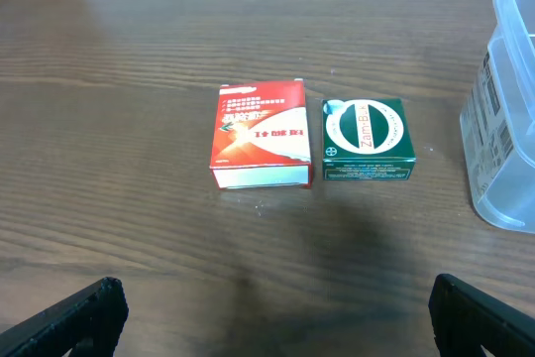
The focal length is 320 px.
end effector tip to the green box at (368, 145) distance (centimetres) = 16
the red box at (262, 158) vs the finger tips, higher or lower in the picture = higher
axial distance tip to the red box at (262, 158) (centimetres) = 14
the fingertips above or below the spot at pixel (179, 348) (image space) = above
